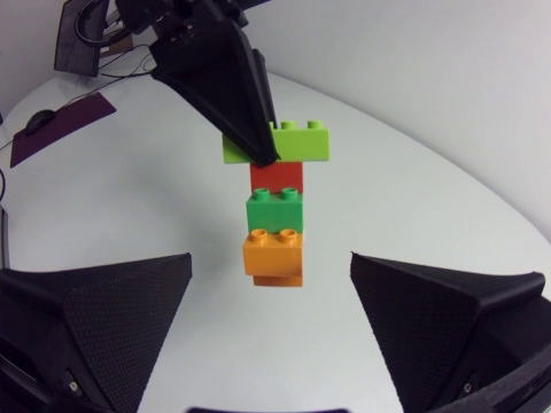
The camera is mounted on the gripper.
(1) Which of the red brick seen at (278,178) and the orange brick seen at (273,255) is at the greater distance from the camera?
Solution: The red brick is more distant.
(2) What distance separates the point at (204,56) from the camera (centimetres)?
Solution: 11.0 cm or so.
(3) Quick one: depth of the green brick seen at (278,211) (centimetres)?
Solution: Roughly 14.1 cm from the viewpoint.
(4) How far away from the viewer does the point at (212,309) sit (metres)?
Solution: It's about 0.273 m away.
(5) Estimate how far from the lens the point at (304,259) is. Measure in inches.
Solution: 13.0 in, roughly.
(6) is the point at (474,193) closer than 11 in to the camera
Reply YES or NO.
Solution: NO
